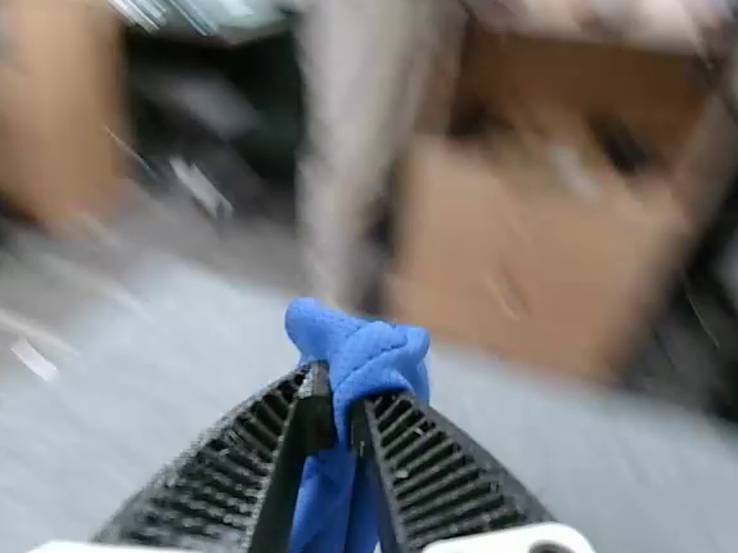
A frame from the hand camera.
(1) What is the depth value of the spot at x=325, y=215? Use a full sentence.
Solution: Relative to the camera, the spot at x=325, y=215 sits at a depth of 1.28 m.
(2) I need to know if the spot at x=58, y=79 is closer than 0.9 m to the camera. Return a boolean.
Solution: False
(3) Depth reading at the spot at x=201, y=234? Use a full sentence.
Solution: In this image, the depth of the spot at x=201, y=234 is roughly 1.89 m.
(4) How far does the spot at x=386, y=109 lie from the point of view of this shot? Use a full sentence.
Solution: Measured from the camera, the spot at x=386, y=109 is 1.09 m away.
